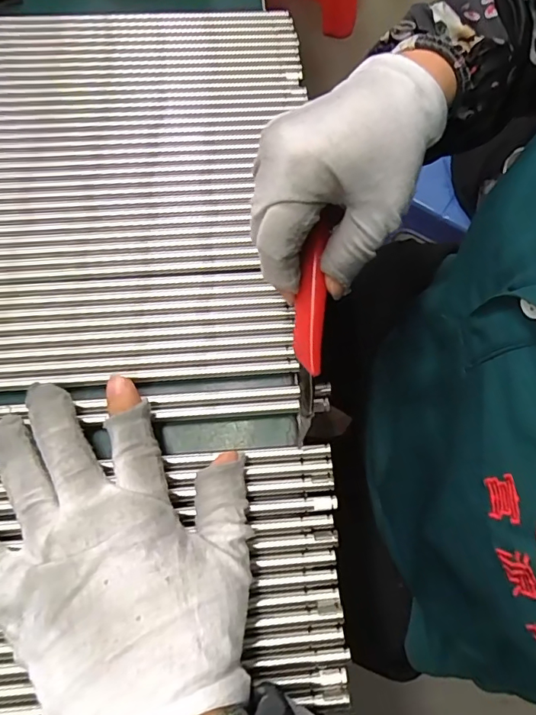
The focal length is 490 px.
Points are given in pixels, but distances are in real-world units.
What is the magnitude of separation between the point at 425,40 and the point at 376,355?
24.2cm

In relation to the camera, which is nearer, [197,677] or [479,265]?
[197,677]

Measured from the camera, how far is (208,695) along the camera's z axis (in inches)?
7.37

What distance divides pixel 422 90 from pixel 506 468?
0.559ft

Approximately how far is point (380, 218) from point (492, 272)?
0.057m

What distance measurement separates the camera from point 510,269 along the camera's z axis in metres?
0.193

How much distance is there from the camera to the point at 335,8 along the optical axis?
1.256m

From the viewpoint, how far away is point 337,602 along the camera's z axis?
0.771 feet

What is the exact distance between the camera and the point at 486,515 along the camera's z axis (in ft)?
0.627

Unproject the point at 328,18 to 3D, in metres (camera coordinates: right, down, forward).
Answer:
(0.171, -0.932, 1.267)

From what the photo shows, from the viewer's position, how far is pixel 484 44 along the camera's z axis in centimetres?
22.0

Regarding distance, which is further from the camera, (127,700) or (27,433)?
(27,433)

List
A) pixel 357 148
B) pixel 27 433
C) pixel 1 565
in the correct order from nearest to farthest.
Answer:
1. pixel 357 148
2. pixel 1 565
3. pixel 27 433

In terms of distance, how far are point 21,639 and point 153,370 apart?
0.633 feet

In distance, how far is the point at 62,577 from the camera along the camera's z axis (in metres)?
0.218

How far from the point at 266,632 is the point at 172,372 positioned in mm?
198

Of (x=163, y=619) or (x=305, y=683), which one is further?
(x=305, y=683)

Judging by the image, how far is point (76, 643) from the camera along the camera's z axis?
0.682 feet

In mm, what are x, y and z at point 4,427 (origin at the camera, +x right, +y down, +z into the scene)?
(-126, 32, 260)

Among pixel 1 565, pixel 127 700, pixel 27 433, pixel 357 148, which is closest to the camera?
pixel 127 700

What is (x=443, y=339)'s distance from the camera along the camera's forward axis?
258 mm

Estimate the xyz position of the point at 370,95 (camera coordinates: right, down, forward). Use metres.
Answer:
(0.048, -0.121, 0.213)

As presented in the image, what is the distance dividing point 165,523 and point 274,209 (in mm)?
148
